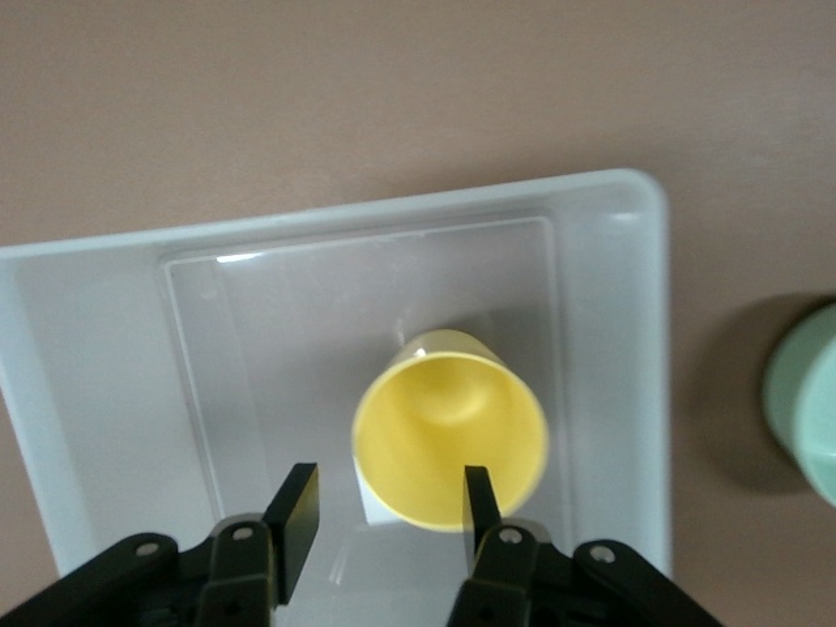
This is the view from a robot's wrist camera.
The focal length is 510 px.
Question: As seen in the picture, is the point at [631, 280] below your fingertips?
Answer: No

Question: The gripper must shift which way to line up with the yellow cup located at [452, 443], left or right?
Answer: Right

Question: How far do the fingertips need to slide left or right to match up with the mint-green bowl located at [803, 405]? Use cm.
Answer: Right by 19.2 centimeters

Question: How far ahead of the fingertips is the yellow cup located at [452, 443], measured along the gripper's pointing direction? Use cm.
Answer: ~10.8 centimeters

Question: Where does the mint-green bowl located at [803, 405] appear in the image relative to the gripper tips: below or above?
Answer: Above

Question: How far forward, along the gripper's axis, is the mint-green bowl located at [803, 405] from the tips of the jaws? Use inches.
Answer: ~3.0 inches

